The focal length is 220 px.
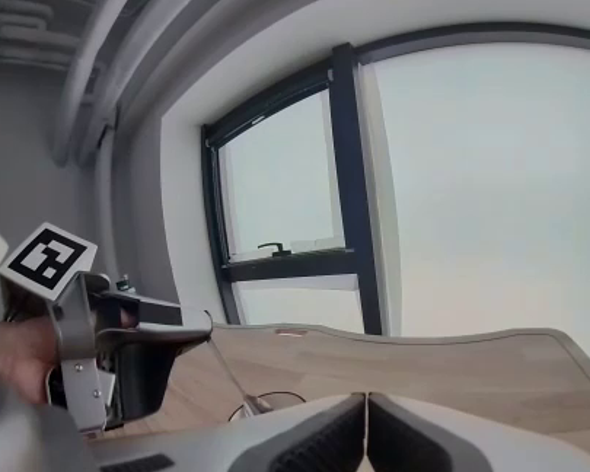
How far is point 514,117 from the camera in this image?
503 millimetres

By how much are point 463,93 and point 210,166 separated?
1.31 metres

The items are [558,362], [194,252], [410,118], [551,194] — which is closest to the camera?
[558,362]

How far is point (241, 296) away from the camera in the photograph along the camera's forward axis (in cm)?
134.7

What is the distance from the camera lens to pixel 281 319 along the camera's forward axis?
1157 mm

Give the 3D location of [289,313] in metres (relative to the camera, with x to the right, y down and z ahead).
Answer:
(-0.043, 0.398, 1.120)

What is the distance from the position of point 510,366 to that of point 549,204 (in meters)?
0.65

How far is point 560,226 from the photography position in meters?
0.40

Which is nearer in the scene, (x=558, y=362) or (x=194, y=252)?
(x=558, y=362)

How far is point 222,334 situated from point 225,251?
0.69m

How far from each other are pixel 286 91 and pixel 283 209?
22.06 inches

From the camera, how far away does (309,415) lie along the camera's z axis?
74 mm

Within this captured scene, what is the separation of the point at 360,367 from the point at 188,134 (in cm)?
148.9

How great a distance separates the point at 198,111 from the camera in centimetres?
122.8

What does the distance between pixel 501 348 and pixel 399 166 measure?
0.71m

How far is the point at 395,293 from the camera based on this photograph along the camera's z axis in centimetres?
78.1

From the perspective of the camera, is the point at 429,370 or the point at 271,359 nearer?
the point at 429,370

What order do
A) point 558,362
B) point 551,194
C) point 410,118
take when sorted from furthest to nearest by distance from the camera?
point 410,118 > point 551,194 > point 558,362

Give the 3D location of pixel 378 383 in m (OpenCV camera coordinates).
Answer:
(0.119, 0.231, 0.277)

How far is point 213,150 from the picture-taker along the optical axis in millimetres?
1355

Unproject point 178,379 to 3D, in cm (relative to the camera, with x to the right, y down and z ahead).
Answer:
(-28.4, 29.9, 43.4)

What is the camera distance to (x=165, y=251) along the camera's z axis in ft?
3.83

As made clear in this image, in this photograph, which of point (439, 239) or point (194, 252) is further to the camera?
point (194, 252)
